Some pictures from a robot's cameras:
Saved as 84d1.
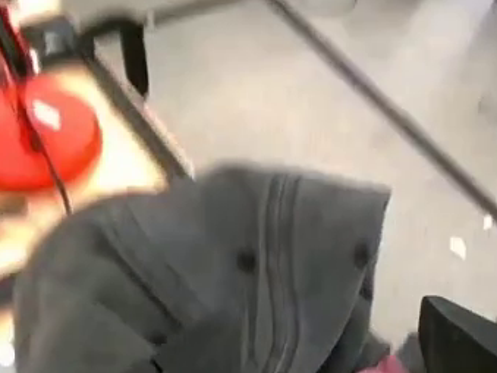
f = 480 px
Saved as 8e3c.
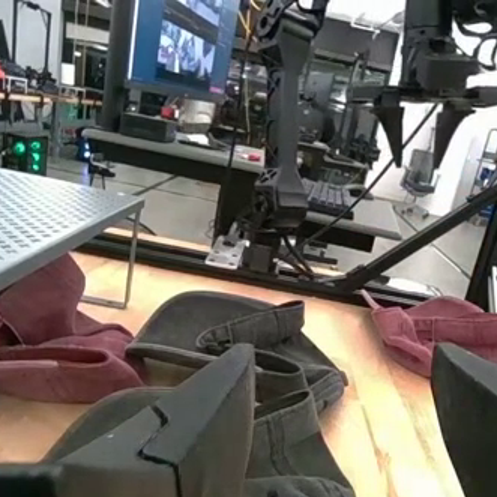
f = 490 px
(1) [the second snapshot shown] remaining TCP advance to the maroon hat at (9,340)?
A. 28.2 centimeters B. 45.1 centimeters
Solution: A
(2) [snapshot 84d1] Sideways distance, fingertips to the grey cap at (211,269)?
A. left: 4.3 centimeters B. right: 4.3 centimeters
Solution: A
